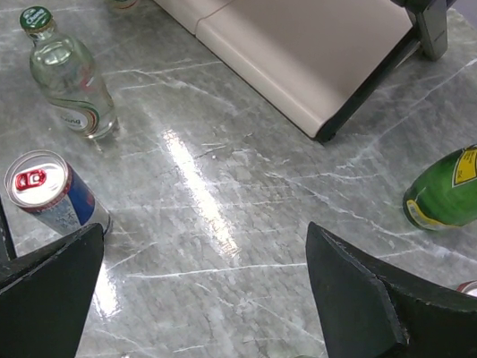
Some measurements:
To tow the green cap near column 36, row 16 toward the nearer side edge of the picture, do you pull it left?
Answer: yes
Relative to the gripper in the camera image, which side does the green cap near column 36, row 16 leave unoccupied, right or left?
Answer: right
